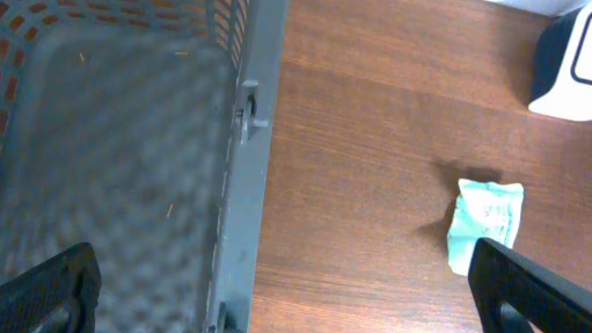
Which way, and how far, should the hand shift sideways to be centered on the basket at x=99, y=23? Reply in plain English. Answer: Something like 22.1 centimetres to the left.
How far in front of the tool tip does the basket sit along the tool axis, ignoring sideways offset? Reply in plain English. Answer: Roughly 37.5 centimetres ahead of the tips.
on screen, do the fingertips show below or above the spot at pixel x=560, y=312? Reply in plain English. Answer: The fingertips appear above the spot at pixel x=560, y=312 in the photo.
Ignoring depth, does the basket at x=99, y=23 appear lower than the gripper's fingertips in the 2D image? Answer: No.
